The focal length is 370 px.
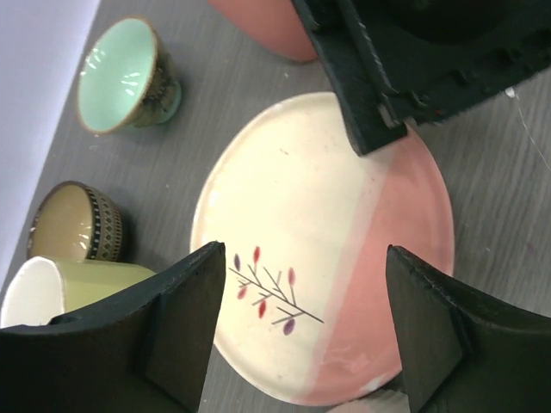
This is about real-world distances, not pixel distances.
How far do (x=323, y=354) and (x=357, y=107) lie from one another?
15.9 cm

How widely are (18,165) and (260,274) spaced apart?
0.46m

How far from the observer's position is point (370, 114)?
0.15 m

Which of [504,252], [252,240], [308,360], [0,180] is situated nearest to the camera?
[504,252]

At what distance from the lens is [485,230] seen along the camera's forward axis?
0.707 feet

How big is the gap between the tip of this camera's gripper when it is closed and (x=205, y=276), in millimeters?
42

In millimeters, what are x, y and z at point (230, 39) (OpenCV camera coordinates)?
(-44, -169, 381)

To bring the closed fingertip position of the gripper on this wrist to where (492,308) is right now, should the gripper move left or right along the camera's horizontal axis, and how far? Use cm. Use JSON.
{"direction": "right", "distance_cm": 3.6}

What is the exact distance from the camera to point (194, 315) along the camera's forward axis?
0.370 ft

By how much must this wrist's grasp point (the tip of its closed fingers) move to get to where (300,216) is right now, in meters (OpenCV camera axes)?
(0.007, -0.012, 0.114)

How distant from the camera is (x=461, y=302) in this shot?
8.3 centimetres

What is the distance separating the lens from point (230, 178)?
0.30 meters

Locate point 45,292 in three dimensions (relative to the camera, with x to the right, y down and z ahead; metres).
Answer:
(-0.163, 0.061, 0.279)

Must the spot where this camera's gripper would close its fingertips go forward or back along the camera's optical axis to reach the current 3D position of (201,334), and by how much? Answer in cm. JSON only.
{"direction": "back", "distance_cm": 3.0}

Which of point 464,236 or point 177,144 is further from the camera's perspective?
point 177,144

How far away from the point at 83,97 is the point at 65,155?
15.5 cm

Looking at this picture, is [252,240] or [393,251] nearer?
[393,251]

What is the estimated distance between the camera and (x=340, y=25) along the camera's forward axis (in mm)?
141

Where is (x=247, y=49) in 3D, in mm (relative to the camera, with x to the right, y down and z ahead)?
(-26, -152, 364)

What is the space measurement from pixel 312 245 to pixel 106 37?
313 millimetres

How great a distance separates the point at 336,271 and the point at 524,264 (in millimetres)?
111

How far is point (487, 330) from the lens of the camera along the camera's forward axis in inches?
2.42

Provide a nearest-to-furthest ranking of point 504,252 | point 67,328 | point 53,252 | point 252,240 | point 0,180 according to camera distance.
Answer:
point 67,328
point 504,252
point 252,240
point 53,252
point 0,180

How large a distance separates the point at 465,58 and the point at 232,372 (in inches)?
10.92

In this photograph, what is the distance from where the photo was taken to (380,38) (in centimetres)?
12.0

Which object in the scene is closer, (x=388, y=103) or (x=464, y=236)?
(x=388, y=103)

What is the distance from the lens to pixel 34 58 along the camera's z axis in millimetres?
537
